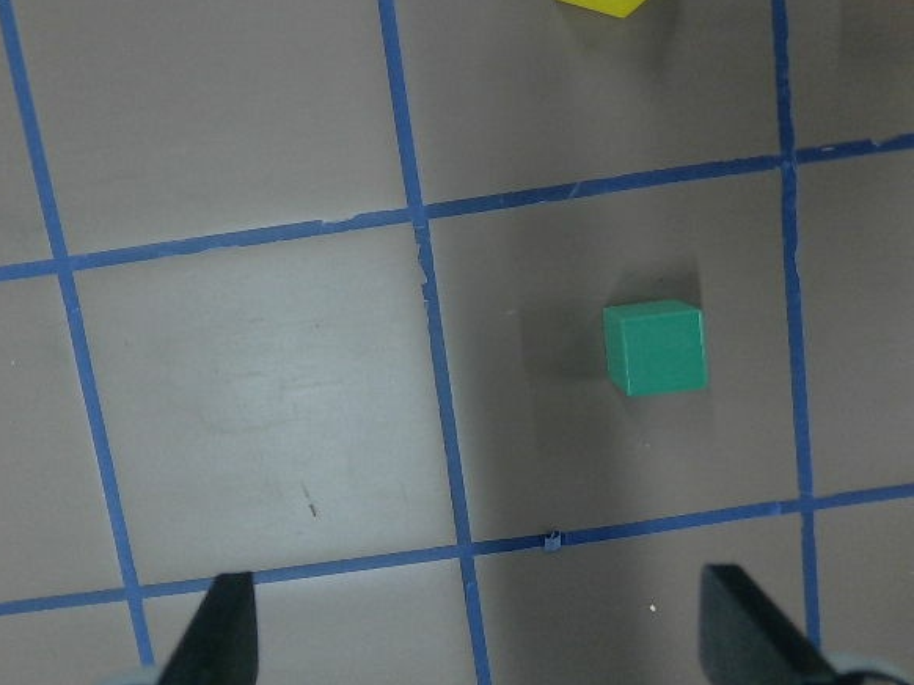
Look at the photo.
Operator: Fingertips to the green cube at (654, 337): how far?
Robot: Something like 311 mm.
